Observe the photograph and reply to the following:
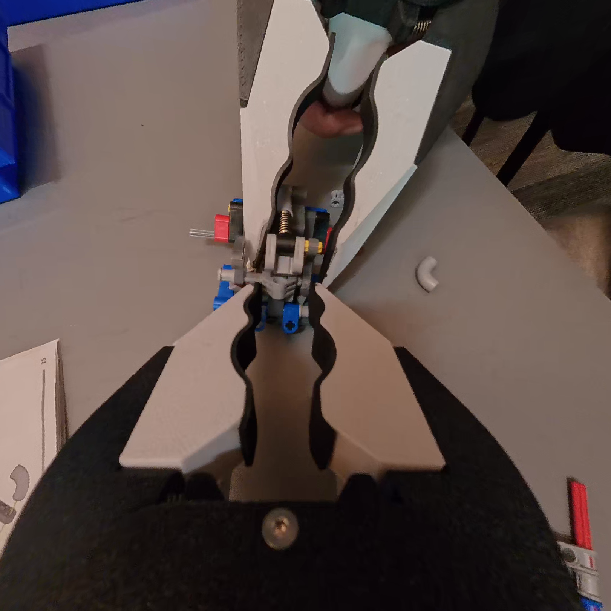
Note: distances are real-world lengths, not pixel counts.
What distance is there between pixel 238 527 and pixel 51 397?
15.7 cm

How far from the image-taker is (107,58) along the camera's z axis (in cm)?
28.6

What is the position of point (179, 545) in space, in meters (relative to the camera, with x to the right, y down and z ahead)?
(-0.020, 0.038, 0.044)

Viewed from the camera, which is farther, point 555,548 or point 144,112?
point 144,112

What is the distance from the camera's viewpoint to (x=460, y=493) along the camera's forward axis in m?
0.059

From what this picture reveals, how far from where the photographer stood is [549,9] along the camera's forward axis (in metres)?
0.188

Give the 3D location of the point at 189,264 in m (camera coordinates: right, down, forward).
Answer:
(-0.074, -0.025, 0.188)

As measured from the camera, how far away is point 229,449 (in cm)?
6.6

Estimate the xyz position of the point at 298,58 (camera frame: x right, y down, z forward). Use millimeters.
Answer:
(-4, -94, 122)

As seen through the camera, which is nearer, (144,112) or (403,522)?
(403,522)

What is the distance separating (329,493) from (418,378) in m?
0.083

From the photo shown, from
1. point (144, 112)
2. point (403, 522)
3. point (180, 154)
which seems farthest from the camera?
point (144, 112)

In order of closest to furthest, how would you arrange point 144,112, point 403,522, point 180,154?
point 403,522, point 180,154, point 144,112

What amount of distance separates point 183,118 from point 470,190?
0.223m

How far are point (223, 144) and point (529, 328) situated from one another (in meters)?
0.235

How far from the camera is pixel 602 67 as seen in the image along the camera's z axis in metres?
0.217

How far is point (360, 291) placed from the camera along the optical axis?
0.590 feet

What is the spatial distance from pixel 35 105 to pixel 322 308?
1.090 feet

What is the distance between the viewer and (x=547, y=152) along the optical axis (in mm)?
1312

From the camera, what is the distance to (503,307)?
0.574 ft

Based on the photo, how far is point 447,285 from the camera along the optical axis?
0.181m

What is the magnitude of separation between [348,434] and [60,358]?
6.89 inches

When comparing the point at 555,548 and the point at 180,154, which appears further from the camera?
the point at 180,154
